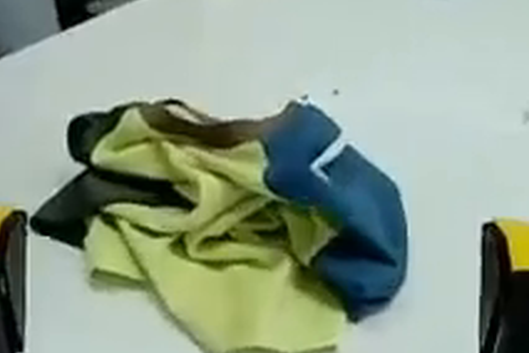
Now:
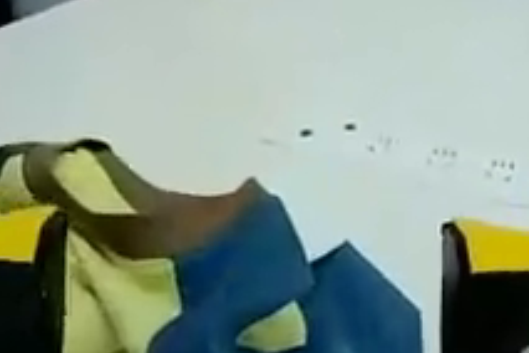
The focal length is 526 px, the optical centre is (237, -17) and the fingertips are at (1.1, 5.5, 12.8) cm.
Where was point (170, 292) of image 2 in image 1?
[261, 157]
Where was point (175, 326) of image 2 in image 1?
[272, 169]
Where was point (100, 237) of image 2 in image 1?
[204, 143]
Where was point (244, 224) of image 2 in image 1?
[296, 118]
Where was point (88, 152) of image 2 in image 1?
[176, 105]
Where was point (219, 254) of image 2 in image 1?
[291, 132]
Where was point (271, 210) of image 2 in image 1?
[312, 112]
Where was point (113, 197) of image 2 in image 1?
[208, 120]
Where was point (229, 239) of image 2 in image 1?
[290, 126]
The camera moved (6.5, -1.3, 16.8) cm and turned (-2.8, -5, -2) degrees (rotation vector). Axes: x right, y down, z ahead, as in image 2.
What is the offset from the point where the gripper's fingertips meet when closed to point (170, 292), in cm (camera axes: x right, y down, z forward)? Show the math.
Match in image 1: (261, 157)
Lens distortion: too large to triangulate
Estimated depth ≈ 16.6 cm
Right of the camera ≈ -2.5 cm
Down from the camera ≈ 11.2 cm
From the fingertips = (right, down, depth) − fingertips = (-2.5, 11.2, 16.6) − (1.1, 5.5, 12.8) = (-3.6, 5.7, 3.8) cm
Between the fingers? no
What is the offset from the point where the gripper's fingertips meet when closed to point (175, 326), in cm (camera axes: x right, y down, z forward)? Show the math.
Match in image 1: (272, 169)
Lens distortion: too large to triangulate
Estimated depth ≈ 13.6 cm
Right of the camera ≈ -1.9 cm
Down from the camera ≈ 10.5 cm
From the fingertips = (right, down, depth) − fingertips = (-1.9, 10.5, 13.6) − (1.1, 5.5, 12.8) = (-3.0, 5.0, 0.8) cm
Between the fingers? no
